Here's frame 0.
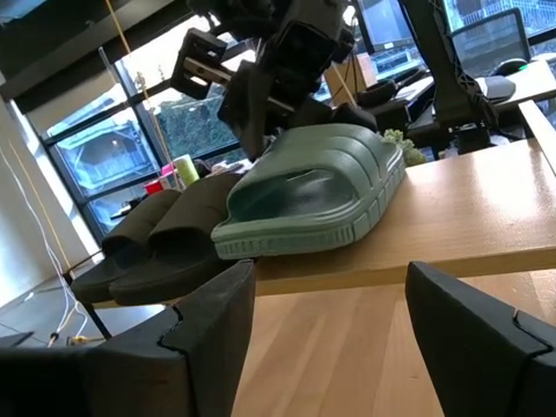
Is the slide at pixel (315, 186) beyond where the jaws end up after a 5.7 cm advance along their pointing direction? yes
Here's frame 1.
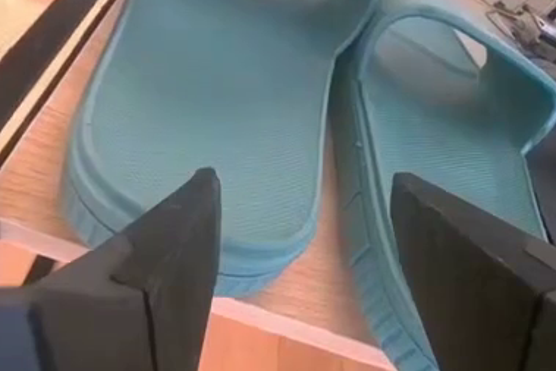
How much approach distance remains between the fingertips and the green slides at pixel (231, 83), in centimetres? 8.2
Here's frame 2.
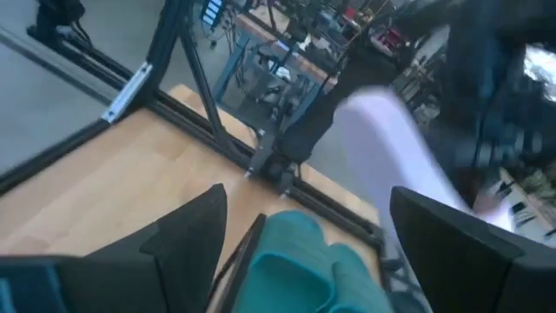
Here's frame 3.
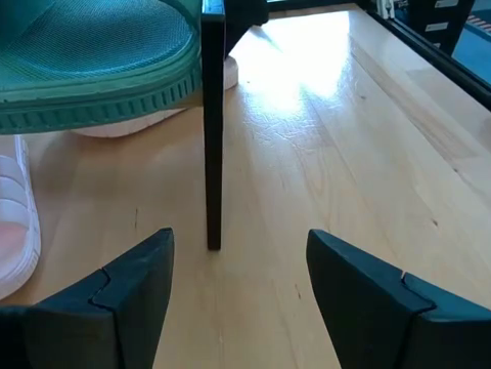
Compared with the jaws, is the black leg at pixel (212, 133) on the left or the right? left
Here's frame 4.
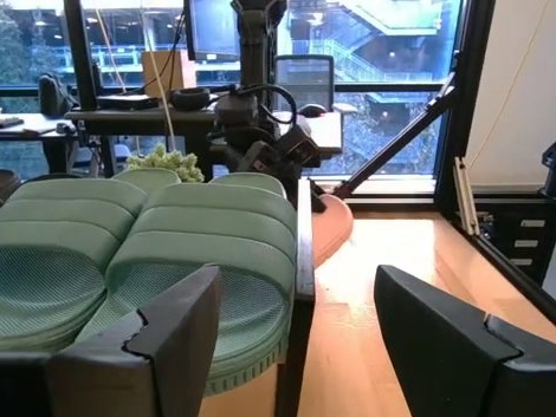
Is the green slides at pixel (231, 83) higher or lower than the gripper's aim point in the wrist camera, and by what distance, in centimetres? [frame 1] 0.5 up
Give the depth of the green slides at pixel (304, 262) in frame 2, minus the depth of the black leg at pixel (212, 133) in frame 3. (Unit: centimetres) 11.6
